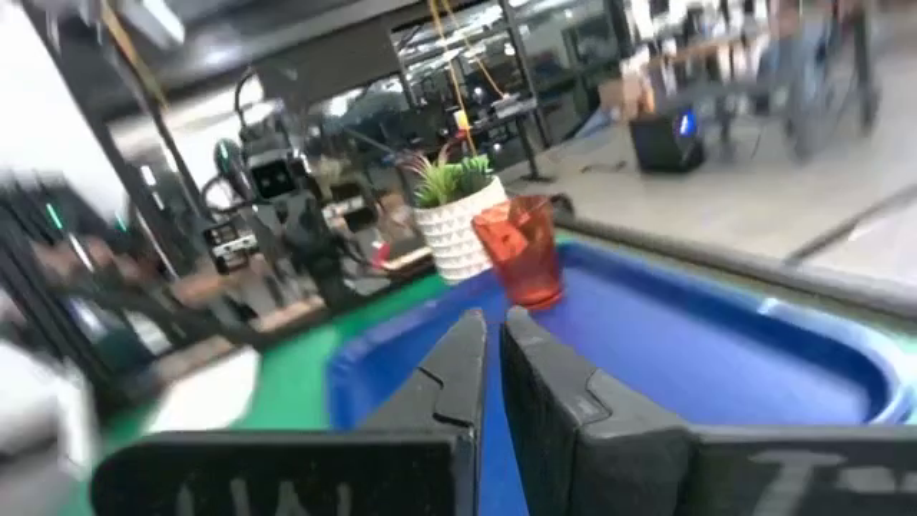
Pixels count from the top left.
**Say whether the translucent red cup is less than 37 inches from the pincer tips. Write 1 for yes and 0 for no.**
1

